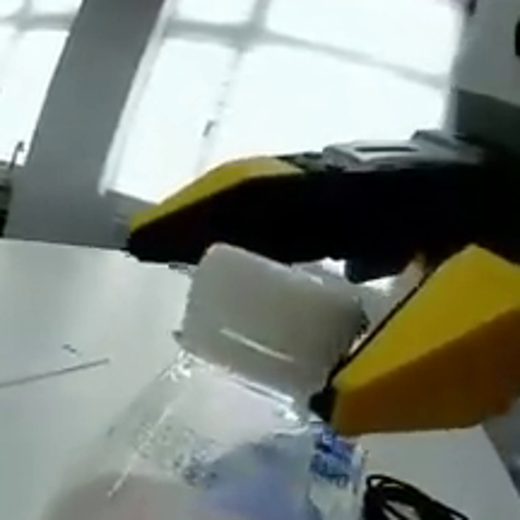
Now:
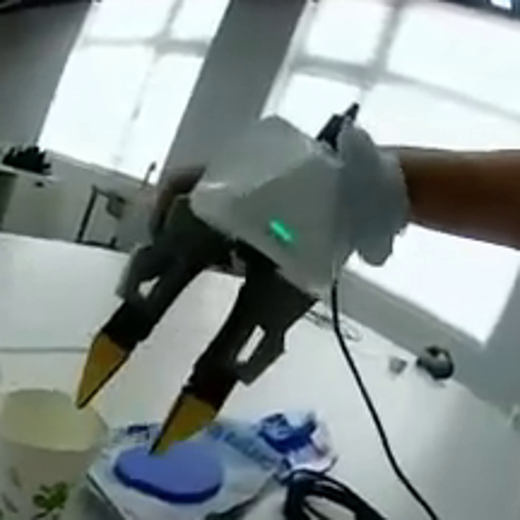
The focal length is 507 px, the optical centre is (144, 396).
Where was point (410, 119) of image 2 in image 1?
[289, 77]
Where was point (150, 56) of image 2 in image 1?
[10, 34]
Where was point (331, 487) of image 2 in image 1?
[392, 489]
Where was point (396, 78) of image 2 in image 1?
[273, 37]
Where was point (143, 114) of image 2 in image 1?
[4, 94]
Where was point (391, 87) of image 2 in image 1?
[269, 48]
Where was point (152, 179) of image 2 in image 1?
[20, 160]
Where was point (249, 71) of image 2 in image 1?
[118, 40]
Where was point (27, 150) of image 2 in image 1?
out of view
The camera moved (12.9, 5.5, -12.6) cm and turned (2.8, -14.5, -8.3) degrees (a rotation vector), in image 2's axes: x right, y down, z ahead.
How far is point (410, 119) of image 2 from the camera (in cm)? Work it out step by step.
Same point in image 1: (289, 77)
Lens distortion: too large to triangulate
Depth by eye ≈ 214.8 cm
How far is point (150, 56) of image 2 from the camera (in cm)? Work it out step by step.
Same point in image 1: (10, 34)
Lens distortion: too large to triangulate
Depth by eye ≈ 339.5 cm
